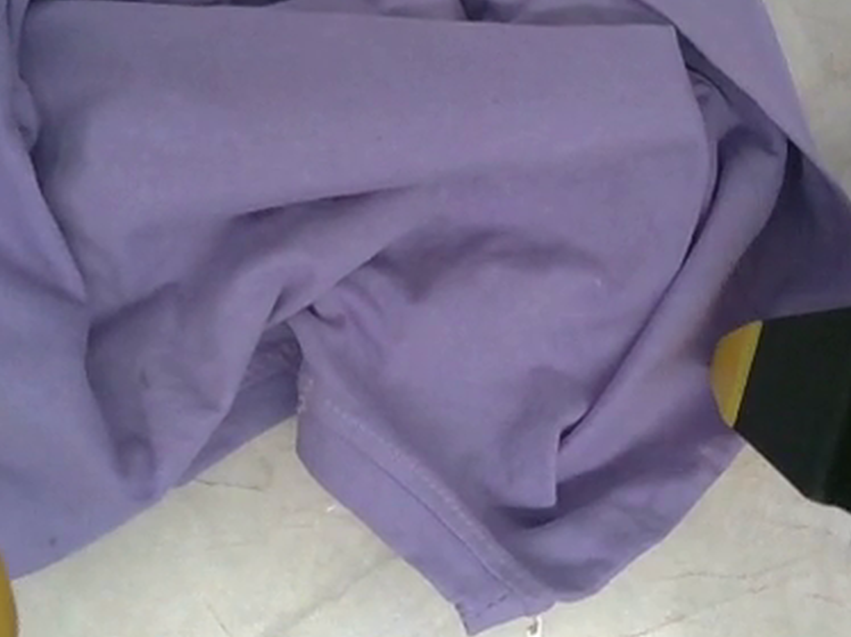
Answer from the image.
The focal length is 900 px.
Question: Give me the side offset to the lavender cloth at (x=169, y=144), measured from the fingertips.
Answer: 70 mm to the left or so.

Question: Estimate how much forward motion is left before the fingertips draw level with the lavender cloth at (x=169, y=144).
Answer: About 156 mm.

